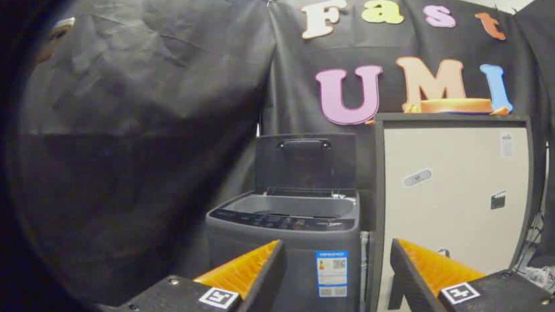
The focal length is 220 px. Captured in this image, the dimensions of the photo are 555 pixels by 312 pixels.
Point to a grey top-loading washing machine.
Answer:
[290, 265]

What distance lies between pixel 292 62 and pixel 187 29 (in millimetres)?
565

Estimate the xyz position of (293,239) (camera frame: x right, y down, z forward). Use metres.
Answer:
(0.022, 0.189, 0.404)

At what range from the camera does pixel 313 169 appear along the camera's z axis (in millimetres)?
704

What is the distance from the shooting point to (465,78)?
0.660 metres

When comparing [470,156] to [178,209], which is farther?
[178,209]

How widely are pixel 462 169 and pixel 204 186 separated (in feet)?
2.485

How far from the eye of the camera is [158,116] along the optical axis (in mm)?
549

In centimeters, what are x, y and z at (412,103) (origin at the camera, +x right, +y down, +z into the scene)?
(55.2, -26.0, 75.9)

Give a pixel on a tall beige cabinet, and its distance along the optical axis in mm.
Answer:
(453,218), 297 mm

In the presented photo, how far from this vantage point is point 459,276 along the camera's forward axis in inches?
2.47

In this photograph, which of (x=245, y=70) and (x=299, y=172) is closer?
(x=299, y=172)

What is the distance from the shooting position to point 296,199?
69.1cm

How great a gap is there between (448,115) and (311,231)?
0.369m

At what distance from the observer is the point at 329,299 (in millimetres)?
378

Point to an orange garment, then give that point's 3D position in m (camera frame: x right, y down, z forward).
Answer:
(458, 105), at (0.320, -0.110, 0.286)

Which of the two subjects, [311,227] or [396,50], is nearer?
[311,227]

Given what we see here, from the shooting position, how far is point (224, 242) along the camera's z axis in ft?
1.513

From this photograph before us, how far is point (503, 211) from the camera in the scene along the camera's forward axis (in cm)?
25.1

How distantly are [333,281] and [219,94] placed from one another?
72.7 centimetres
